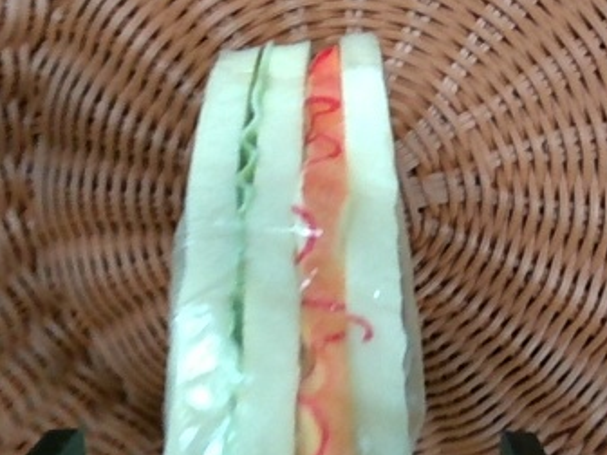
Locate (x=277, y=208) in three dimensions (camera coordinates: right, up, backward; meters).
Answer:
(-0.006, 0.004, -0.164)

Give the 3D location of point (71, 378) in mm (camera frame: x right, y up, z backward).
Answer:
(-77, -51, -241)

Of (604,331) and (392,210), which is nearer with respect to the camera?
(392,210)

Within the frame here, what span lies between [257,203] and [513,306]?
0.104 meters

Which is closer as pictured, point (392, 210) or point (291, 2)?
point (392, 210)

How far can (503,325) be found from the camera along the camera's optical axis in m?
0.229

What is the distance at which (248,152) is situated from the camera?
6.86 inches

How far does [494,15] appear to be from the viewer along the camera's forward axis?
0.209m

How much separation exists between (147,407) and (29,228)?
72 mm

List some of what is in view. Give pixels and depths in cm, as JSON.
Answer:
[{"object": "sandwich", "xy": [291, 427], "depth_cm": 13.8}]

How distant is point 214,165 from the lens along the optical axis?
17.4 centimetres

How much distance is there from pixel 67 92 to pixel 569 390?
0.190 meters

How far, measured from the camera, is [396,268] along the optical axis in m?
0.158

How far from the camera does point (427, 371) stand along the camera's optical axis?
233 mm

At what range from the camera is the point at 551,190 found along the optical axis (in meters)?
0.216

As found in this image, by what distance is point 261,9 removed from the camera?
8.34 inches

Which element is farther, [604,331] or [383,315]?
[604,331]

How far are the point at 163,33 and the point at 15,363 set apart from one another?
11.5cm
